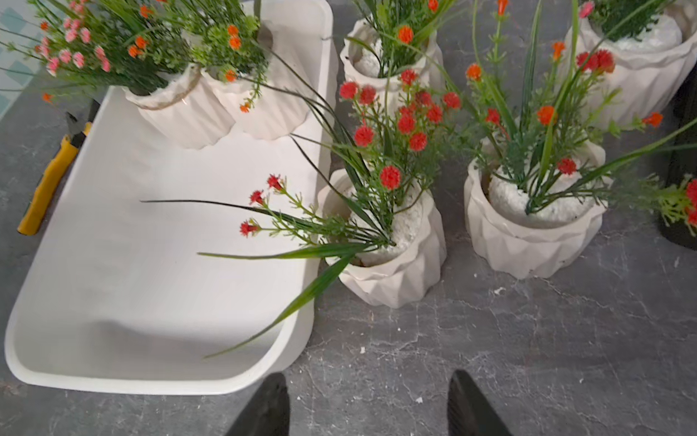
the spot at (x=639, y=372) z-depth: 242 millimetres.
camera range to the spot at (x=539, y=144): 192 millimetres.
camera range to the spot at (x=550, y=143): 173 millimetres.
camera proximity the spot at (x=336, y=412) vs the spot at (x=171, y=103): The spot at (x=336, y=412).
the spot at (x=610, y=397) or the spot at (x=26, y=343) in front: The spot at (x=610, y=397).
Euclidean distance the spot at (x=171, y=103) to the spot at (x=550, y=143): 344 millimetres.
direct distance the spot at (x=639, y=372)–the spot at (x=26, y=343): 448 millimetres.
